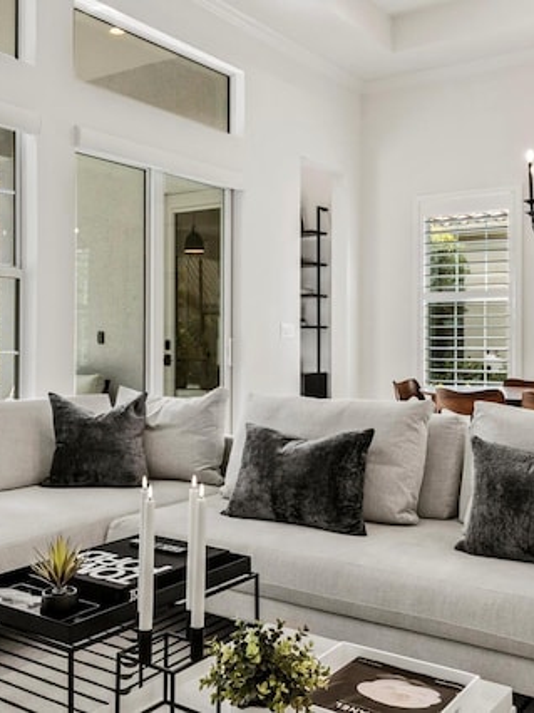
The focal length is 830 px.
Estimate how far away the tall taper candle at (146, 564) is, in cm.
165.9
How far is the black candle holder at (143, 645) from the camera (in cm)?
163.9
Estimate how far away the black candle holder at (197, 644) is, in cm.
165.8
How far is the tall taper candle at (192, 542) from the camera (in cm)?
165.9
